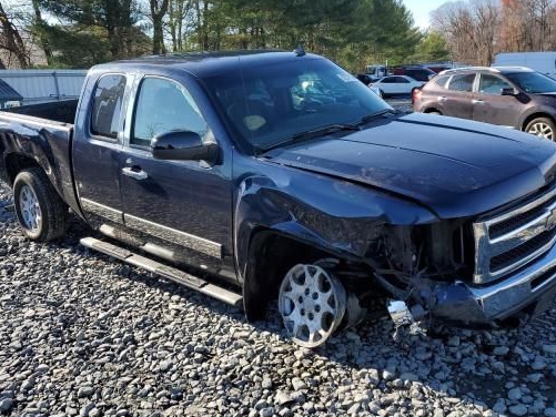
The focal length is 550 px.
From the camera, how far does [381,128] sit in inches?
152

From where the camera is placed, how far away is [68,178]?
5148 mm

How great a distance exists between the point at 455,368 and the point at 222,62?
2.70 m

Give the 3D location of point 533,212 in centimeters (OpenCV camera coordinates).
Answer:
(143, 2, 307)

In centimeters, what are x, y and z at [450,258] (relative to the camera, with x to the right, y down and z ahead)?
(89, 26, 284)

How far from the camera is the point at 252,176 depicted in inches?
134

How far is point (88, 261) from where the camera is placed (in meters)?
5.48

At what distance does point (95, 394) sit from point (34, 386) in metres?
0.43

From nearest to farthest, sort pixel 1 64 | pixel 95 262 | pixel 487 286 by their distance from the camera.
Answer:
pixel 487 286
pixel 95 262
pixel 1 64

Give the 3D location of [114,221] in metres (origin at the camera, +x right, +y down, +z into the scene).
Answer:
(-1.38, 0.11, 4.66)

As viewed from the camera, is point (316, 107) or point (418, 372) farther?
point (316, 107)

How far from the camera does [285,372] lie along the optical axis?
3336mm

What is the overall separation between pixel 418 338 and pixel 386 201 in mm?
1232

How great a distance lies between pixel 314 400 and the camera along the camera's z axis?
3.06 m

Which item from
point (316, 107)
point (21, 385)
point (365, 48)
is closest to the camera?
point (21, 385)

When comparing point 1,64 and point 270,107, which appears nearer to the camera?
point 270,107

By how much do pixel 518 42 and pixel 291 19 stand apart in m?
55.7

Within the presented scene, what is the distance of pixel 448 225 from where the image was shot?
280 cm

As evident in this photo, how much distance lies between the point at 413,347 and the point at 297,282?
844 millimetres

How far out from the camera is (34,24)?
2325 centimetres

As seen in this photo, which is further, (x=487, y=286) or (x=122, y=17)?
(x=122, y=17)

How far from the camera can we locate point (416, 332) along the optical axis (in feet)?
9.48

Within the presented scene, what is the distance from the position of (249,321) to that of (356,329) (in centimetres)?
74
